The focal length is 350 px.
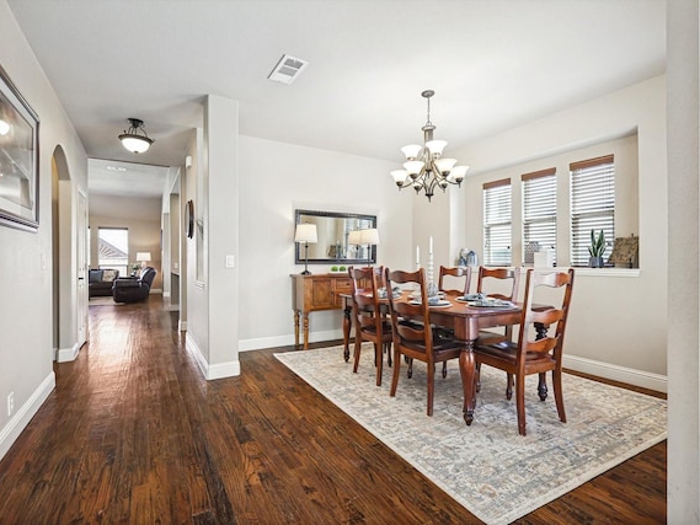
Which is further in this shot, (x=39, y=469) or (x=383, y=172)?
(x=383, y=172)

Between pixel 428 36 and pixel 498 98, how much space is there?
131 cm

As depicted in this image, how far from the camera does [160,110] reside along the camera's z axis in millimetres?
3504

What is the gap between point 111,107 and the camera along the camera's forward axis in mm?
3409

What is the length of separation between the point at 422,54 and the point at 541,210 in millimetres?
2503

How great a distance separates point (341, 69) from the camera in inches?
111

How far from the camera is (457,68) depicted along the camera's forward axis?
284 centimetres

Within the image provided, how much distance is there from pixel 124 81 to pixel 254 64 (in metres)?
1.17

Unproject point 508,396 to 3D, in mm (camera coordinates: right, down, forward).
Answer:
(1206, 1024, 2756)

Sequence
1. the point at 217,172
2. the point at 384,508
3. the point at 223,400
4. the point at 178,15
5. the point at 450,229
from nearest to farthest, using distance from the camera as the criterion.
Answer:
the point at 384,508, the point at 178,15, the point at 223,400, the point at 217,172, the point at 450,229

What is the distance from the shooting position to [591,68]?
2902 millimetres

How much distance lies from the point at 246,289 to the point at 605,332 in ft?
12.7

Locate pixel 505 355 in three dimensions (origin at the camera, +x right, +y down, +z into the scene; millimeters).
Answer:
(1001, 607, 2341)

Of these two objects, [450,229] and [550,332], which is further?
[450,229]

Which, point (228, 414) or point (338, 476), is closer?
point (338, 476)

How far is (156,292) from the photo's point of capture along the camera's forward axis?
37.7 feet

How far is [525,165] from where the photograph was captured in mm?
4334

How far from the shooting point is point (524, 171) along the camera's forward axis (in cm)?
436

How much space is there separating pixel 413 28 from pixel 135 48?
196cm

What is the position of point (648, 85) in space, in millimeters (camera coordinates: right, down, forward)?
(2528, -1504, 3105)

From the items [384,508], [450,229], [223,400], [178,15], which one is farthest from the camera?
[450,229]

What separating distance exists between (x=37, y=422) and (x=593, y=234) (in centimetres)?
494

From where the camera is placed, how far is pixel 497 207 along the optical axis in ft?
15.5
